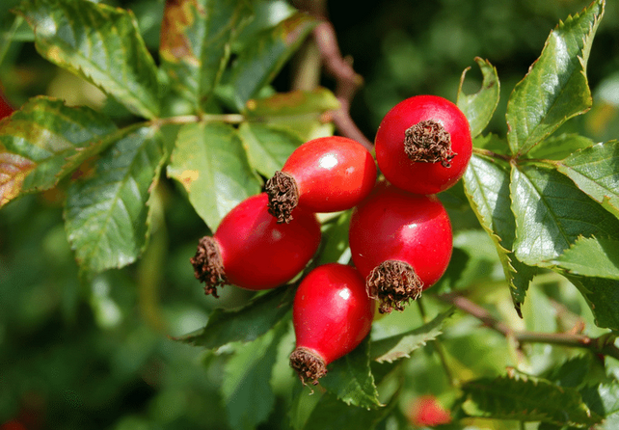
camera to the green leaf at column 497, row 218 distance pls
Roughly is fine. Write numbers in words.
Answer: One hundred eighteen millimetres
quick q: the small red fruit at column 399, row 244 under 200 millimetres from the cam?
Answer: Yes
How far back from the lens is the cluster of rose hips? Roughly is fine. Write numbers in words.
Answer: One hundred twelve millimetres
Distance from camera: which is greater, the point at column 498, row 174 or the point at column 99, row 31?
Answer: The point at column 99, row 31
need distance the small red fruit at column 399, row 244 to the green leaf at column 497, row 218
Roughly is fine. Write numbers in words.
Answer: Eighteen millimetres
